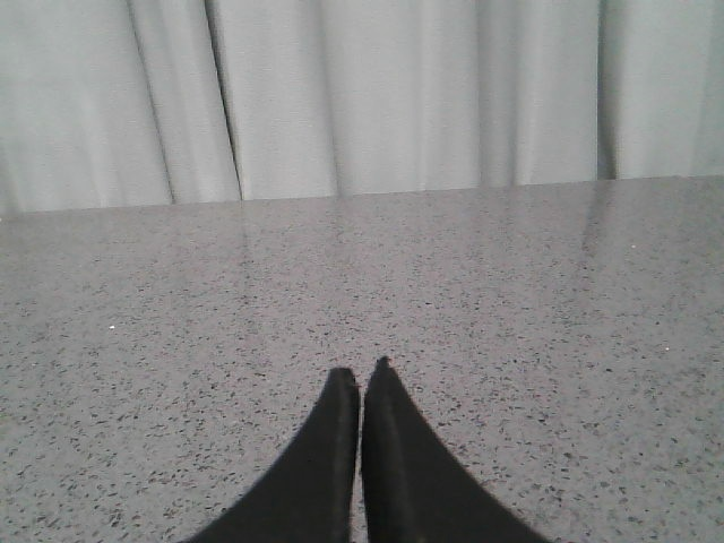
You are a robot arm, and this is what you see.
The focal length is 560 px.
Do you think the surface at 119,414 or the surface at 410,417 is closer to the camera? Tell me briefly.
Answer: The surface at 410,417 sits closer.
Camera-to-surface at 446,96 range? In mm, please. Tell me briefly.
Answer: Looks like 577 millimeters.
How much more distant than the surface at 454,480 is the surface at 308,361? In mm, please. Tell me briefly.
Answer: Estimated 232 millimeters.
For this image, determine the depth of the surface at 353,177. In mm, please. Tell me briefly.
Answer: Looks like 640 millimeters.
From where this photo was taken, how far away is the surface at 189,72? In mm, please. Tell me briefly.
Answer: 553 millimeters.
